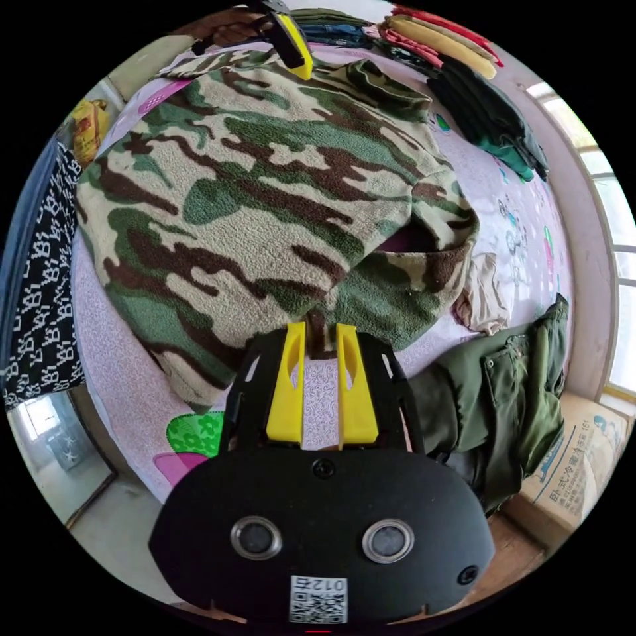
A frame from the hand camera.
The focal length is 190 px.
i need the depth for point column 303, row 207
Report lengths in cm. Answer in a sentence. Seen from the camera, point column 303, row 207 lies at a depth of 19.2 centimetres.
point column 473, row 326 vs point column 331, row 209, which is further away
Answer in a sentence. From the camera's viewpoint, the farther of point column 473, row 326 and point column 331, row 209 is point column 473, row 326.
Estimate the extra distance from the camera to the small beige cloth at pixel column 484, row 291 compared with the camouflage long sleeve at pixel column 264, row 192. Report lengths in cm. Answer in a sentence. Measured from the camera, the small beige cloth at pixel column 484, row 291 sits behind the camouflage long sleeve at pixel column 264, row 192 by 6.9 centimetres.
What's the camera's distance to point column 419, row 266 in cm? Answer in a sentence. From the lens, point column 419, row 266 is about 18.7 centimetres away.
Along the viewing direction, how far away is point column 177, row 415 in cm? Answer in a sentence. The estimated depth of point column 177, row 415 from the camera is 19.9 centimetres.
